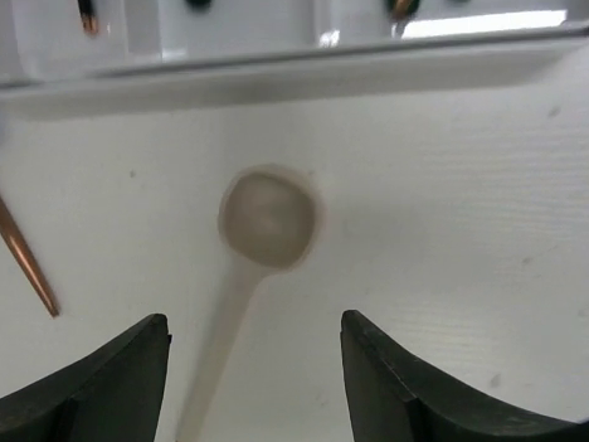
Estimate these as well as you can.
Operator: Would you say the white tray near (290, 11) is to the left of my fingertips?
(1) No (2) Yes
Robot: (1) No
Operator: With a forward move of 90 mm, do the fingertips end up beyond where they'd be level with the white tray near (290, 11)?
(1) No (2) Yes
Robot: (1) No
